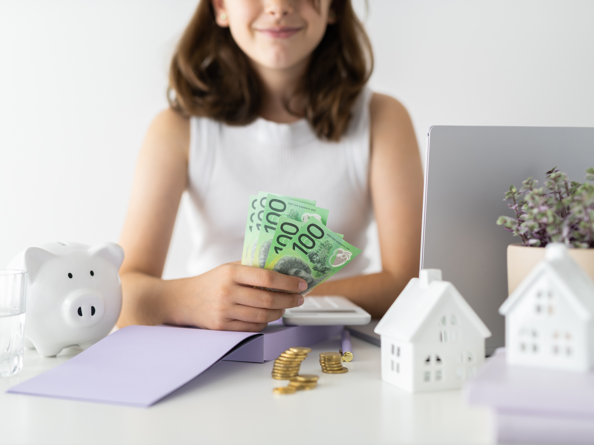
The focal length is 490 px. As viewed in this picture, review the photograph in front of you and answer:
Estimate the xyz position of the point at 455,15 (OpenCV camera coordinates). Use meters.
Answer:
(0.83, -1.09, 2.57)

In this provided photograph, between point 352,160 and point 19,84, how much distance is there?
1878mm

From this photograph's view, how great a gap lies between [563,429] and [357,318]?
1.40 ft

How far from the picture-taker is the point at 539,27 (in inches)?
101

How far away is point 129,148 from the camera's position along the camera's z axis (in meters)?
2.53

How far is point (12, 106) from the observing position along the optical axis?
8.02 feet

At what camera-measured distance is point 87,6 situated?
8.10 ft

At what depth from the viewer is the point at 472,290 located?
69 cm

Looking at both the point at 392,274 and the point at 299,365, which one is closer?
the point at 299,365

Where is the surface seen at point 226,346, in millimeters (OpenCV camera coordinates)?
(-97, 169, 665)

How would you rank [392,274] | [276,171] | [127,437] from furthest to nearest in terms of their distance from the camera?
[276,171] > [392,274] > [127,437]

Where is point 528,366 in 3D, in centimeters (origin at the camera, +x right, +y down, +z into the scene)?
(21, 13, 45)

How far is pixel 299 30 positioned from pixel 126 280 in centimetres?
86

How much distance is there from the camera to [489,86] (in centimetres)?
260

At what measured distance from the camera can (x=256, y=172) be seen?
155 cm

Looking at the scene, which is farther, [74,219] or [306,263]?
[74,219]

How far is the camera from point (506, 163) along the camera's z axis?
2.26ft

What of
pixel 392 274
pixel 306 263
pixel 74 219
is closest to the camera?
pixel 306 263

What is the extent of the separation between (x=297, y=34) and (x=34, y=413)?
3.94 ft

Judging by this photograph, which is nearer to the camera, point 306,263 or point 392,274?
point 306,263

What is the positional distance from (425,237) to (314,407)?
0.93 ft

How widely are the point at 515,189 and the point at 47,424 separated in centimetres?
59

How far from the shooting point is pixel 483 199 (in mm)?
686
